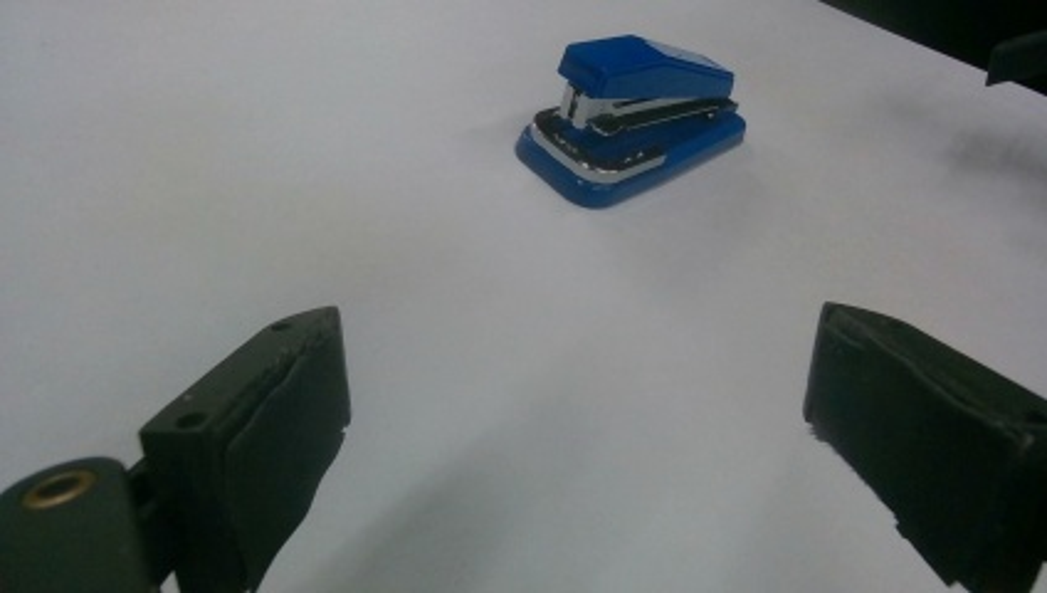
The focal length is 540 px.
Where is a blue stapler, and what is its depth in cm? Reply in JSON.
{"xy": [645, 117], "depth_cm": 24.5}
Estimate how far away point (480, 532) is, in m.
0.14
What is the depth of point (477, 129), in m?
0.26
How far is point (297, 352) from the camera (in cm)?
7.8
